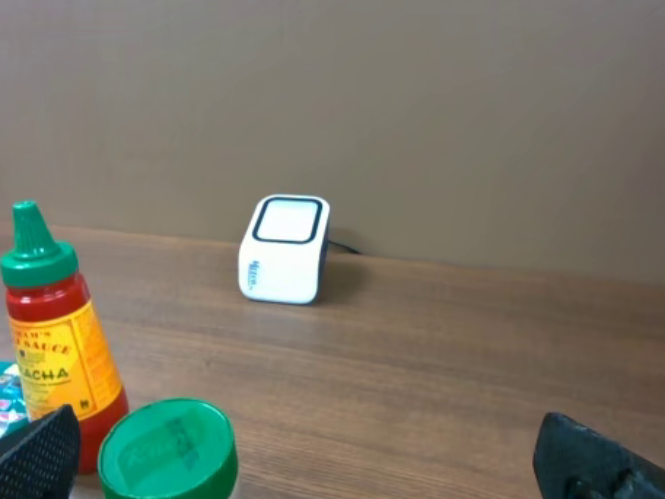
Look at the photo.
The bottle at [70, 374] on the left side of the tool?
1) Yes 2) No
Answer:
1)
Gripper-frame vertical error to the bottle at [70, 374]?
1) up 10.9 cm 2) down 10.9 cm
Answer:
2)
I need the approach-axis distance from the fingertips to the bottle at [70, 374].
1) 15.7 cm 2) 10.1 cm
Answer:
1)
